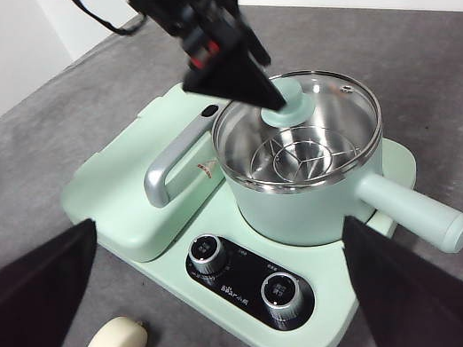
Input: Determine how far the end effector tips are from the long handle seen at (x=441, y=224). I need it in mm.
Output: 229 mm
